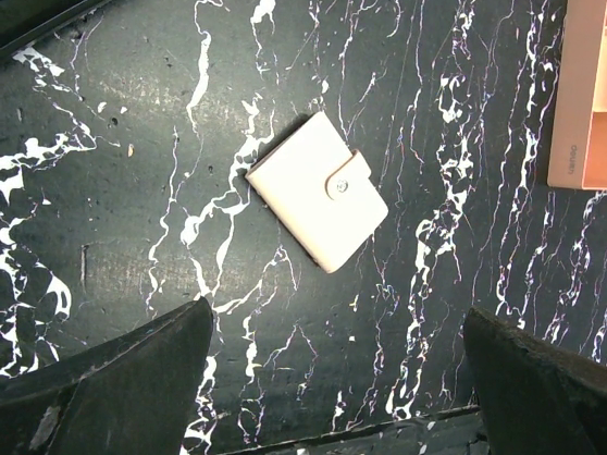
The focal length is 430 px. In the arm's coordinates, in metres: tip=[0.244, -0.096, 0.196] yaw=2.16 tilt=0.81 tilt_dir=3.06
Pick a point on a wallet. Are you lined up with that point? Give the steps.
Wallet: at (312, 181)
Spot straight below the gripper: (196, 222)
Gap right in the picture ~ 0.082 m
Gap up in the picture ~ 0.026 m
Picture right, in the arm's axes = (cos(yaw), sin(yaw)) = (cos(2.16), sin(2.16)) = (-0.556, 0.831)
Picture up, in the arm's axes = (-sin(yaw), cos(yaw)) = (-0.831, -0.556)
Move = gap right * picture right + gap up * picture up = 0.082 * (-0.556, 0.831) + 0.026 * (-0.831, -0.556) = (-0.067, 0.054) m
New position = tip + move = (0.244, -0.096) + (-0.067, 0.054) = (0.177, -0.042) m
Length of the move = sqrt((-0.067)**2 + 0.054**2) = 0.086 m
Lined up (within 0.02 m)? 0.086 >= 0.02, so no
